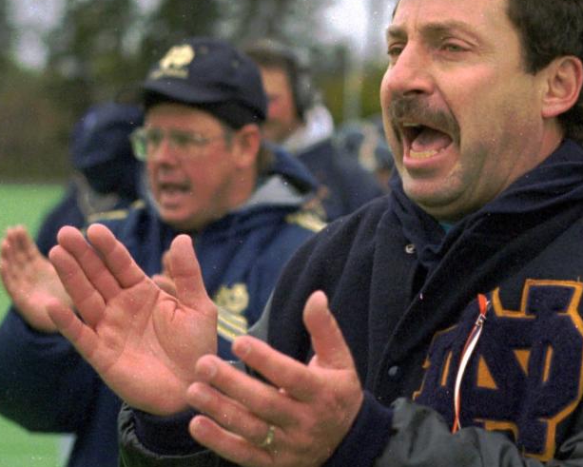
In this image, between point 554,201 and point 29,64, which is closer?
point 554,201

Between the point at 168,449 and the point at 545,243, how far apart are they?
72cm

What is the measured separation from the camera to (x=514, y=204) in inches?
84.7

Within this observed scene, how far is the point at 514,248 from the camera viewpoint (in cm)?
214

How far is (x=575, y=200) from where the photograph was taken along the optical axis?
2.16 meters

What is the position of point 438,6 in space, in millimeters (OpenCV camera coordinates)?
(264, -408, 2284)

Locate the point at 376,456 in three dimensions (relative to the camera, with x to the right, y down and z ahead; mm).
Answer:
(120, 315, 1817)

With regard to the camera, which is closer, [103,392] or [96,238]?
[96,238]

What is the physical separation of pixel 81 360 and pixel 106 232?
1.35 metres

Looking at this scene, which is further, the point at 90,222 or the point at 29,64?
the point at 29,64

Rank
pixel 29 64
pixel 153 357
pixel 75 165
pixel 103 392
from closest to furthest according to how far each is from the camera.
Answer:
pixel 153 357, pixel 103 392, pixel 75 165, pixel 29 64

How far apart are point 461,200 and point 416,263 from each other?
153mm

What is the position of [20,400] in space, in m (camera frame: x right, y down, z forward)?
(-0.72, 0.44, 3.44)

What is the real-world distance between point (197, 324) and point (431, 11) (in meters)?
0.70

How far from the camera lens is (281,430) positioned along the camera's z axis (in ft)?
5.82

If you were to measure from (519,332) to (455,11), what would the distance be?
0.60 metres

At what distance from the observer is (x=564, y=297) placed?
2041 millimetres

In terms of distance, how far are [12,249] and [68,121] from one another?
47585 mm

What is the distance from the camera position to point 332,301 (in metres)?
2.40

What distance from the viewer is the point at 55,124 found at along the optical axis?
49.9 m

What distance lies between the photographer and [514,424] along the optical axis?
2035 millimetres

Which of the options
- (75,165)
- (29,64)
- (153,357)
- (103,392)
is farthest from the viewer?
(29,64)

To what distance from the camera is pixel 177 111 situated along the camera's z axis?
385cm
